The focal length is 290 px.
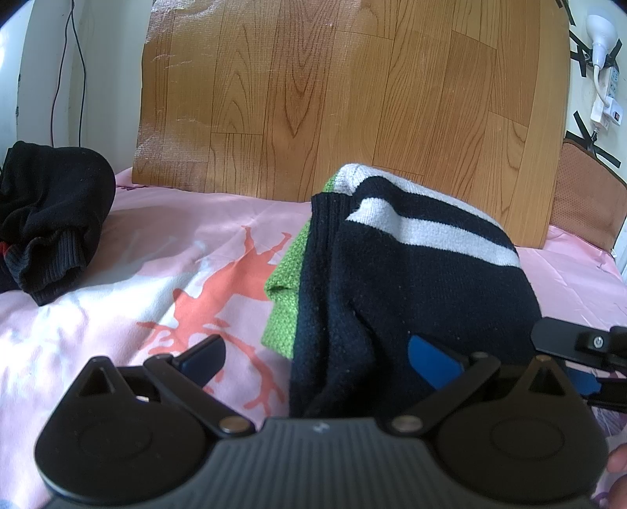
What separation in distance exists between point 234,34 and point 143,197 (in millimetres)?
286

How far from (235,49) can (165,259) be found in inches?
13.27

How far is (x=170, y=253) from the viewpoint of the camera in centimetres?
24.7

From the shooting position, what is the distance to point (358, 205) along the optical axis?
158mm

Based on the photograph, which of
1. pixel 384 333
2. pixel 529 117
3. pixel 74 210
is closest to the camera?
pixel 384 333

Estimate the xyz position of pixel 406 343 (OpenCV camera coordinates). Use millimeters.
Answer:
(45, 40, 141)

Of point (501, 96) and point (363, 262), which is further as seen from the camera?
point (501, 96)

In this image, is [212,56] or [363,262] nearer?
[363,262]

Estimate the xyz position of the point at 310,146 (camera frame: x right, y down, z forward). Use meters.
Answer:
(-0.013, -0.184, 0.419)

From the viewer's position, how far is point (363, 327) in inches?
5.28

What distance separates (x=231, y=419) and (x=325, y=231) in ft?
0.398

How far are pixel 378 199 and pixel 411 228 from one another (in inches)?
1.23

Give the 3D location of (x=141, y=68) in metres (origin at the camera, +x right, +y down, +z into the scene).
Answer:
(-0.301, -0.335, 0.335)

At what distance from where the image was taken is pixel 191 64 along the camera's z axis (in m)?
0.343

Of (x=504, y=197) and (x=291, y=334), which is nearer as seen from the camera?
(x=291, y=334)

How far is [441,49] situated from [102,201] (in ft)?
1.601

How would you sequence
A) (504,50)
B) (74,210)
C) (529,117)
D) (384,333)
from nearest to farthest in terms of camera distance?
(384,333), (74,210), (504,50), (529,117)

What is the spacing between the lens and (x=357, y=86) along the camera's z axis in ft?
1.202

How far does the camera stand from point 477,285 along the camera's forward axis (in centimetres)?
16.2

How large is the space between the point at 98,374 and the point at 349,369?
0.099 meters

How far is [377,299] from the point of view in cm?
14.4

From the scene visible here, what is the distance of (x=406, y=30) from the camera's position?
0.310 meters

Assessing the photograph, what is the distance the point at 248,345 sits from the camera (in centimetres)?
17.1
